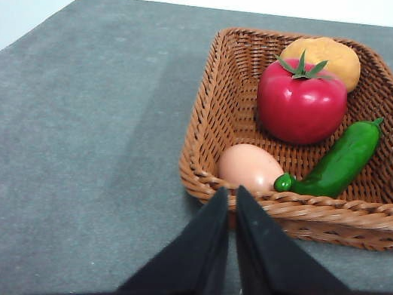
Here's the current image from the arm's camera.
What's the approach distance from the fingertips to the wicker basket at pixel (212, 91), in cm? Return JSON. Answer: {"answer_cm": 18.0}
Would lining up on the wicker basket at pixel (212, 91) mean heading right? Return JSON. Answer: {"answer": false}
